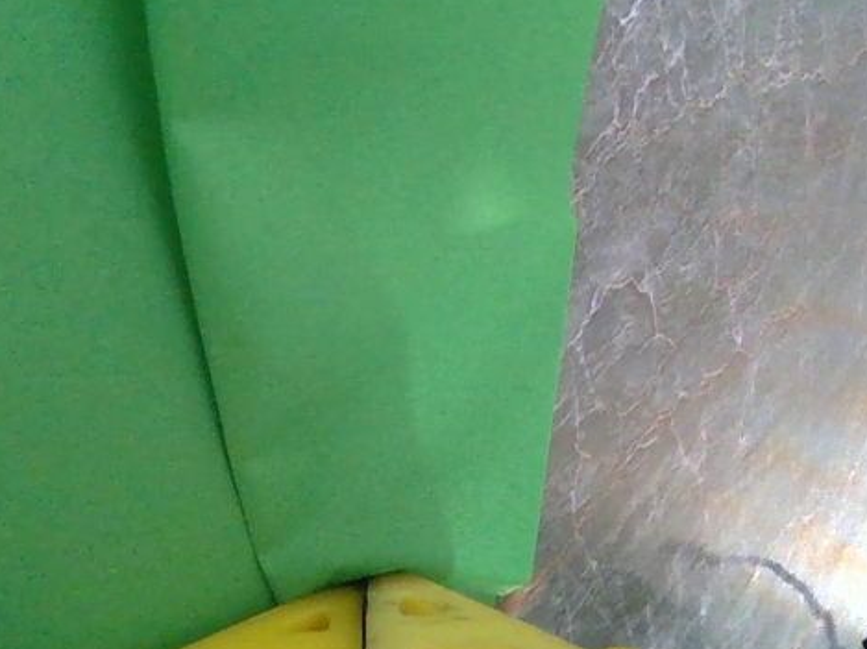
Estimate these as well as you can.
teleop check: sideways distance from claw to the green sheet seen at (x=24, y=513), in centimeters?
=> 3 centimeters left
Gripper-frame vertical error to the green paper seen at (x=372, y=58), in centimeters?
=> 7 centimeters up
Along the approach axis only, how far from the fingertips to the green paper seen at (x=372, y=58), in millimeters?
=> Approx. 8 millimeters
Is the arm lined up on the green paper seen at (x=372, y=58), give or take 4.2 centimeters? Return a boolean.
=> False
